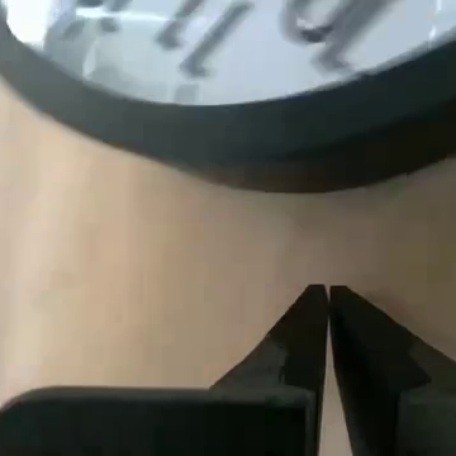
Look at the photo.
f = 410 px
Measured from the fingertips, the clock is 2.0 inches away.
